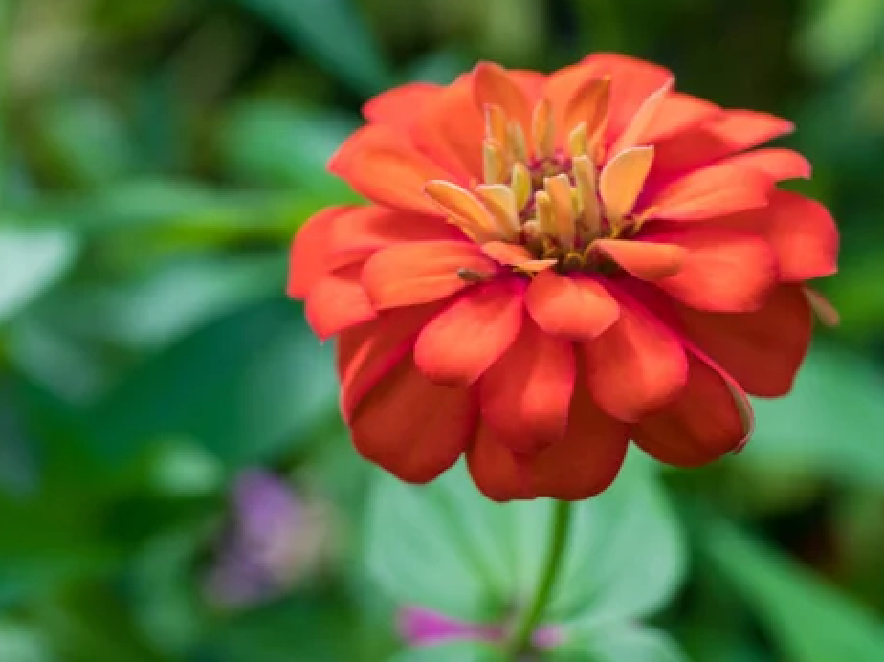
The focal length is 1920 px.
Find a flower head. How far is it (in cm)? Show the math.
Position in the image: (561, 276)
Opposite edges: (293, 295), (837, 242)
Apparent size = sqrt((837 - 293)^2 + (295 - 242)^2) = 547 px
Real size ≈ 5.7 cm
Depth = focal length * real size / apparent size = 1920 * 5.7 / 547 = 20.0 cm
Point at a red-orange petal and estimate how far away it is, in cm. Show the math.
Position in the image: (555, 462)
Opposite edges: (473, 477), (626, 441)
Apparent size = sqrt((626 - 473)^2 + (477 - 441)^2) = 157 px
Real size ≈ 1.6 cm
Depth = focal length * real size / apparent size = 1920 * 1.6 / 157 = 19.6 cm
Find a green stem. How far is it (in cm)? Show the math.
Position in the image: (544, 586)
Opposite edges: (515, 661), (571, 504)
Apparent size = sqrt((571 - 515)^2 + (661 - 504)^2) = 167 px
Real size ≈ 2.0 cm
Depth = focal length * real size / apparent size = 1920 * 2.0 / 167 = 23.0 cm
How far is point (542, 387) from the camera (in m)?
0.19
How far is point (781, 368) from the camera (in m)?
0.20
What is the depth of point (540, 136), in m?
0.21
